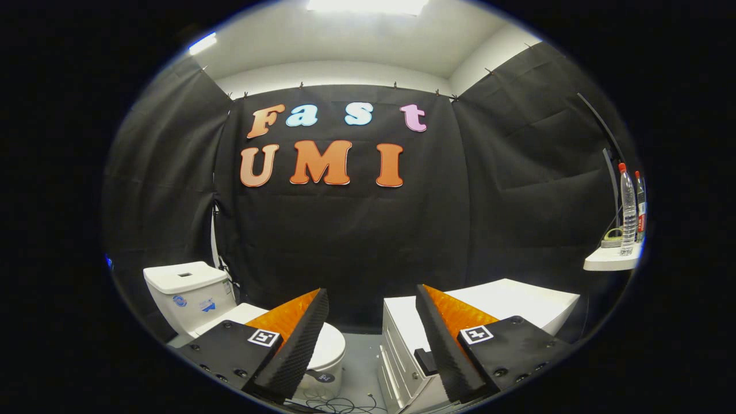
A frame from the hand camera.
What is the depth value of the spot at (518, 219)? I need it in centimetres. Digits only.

78.7

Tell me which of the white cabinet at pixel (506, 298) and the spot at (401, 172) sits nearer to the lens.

white cabinet at pixel (506, 298)

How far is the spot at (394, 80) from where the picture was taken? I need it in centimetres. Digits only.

122.0

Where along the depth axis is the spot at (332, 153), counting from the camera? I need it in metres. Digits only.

1.100

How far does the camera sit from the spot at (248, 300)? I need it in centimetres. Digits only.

113.8

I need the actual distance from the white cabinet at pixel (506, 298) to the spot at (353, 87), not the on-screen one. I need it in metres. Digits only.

1.732

